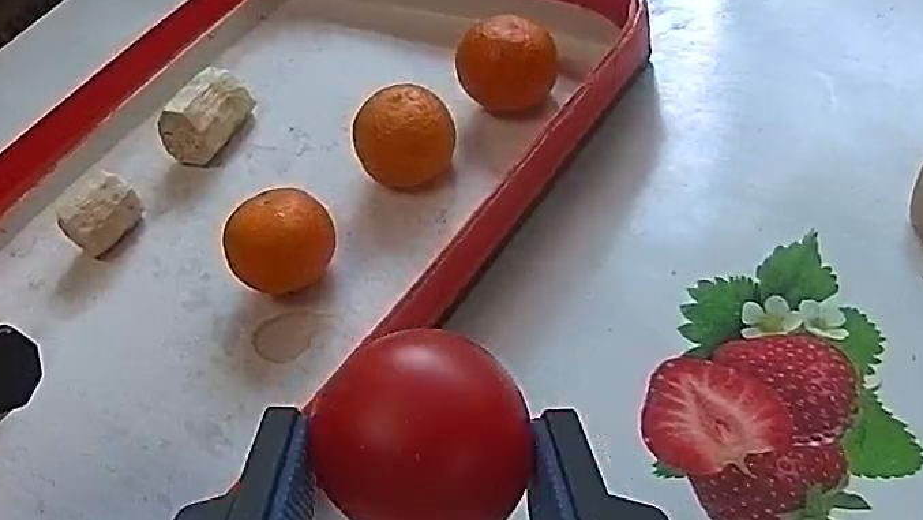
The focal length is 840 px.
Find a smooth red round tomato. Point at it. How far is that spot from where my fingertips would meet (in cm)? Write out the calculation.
Where the fingertips would meet: at (421, 448), depth ~ 12.9 cm
Smooth red round tomato: at (419, 431), depth ~ 10.9 cm
Ahead = object depth - fingertip depth = 10.9 - 12.9 = -2.0 cm
Right of the fingertips ~ -0.1 cm
Down from the fingertips ~ -0.8 cm
Distance = sqrt(ahead**2 + right**2 + down**2) = sqrt((-2.0)**2 + (-0.1)**2 + (-0.8)**2) = 2.2 cm
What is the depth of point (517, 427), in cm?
11.5
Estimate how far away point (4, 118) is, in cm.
39.9
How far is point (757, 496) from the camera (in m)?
0.18
